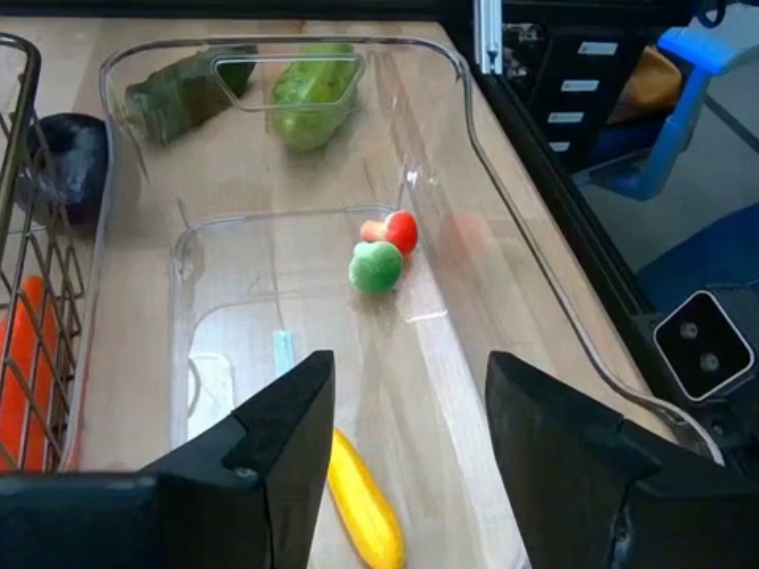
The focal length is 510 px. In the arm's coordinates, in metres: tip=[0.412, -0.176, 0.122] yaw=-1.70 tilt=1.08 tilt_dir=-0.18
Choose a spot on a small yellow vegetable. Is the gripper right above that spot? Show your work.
Small yellow vegetable: at (367, 504)
Where the gripper would land: (362, 544)
Error right in the image ≈ 0.002 m
Error up in the image ≈ 0.014 m
Image right, in the arm's axes = (cos(yaw), sin(yaw)) = (cos(-1.70), sin(-1.70)) = (-0.129, -0.992)
Image up, in the arm's axes = (-sin(yaw), cos(yaw)) = (0.992, -0.129)
Move = error right * image right + error up * image up = 0.002 * (-0.129, -0.992) + 0.014 * (0.992, -0.129) = (0.014, -0.004) m
Goal = tip + move = (0.412, -0.176) + (0.014, -0.004) = (0.426, -0.180) m
Distance to move = sqrt(0.014^2 + (-0.004)^2) = 0.015 m
Lined up (within 0.02 m)? 0.015 < 0.02, so yes
